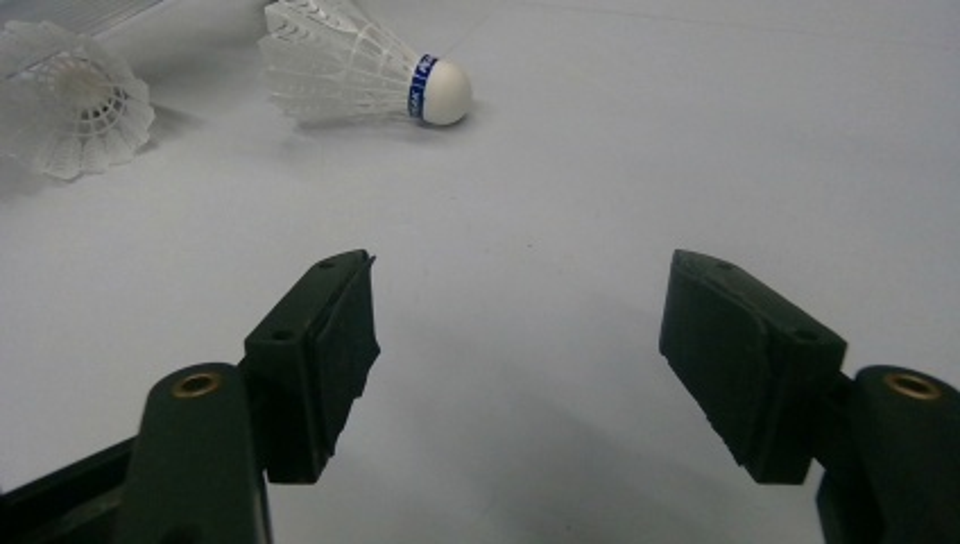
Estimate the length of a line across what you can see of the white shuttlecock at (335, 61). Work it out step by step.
Actual size ~ 7.2 cm
Edge pixels: (265, 60), (449, 63)
Apparent size = sqrt((449 - 265)**2 + (63 - 60)**2) = 184 px
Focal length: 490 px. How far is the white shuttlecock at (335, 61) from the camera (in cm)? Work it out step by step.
Distance from the camera = focal length * actual size / apparent size = 490 * 7.2 / 184 = 19.2 cm
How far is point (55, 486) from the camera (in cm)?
5.5
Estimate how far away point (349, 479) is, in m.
0.122
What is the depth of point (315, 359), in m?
0.069
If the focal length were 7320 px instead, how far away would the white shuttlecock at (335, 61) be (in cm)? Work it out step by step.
Distance from the camera = focal length * actual size / apparent size = 7320 * 7.2 / 184 = 286.4 cm
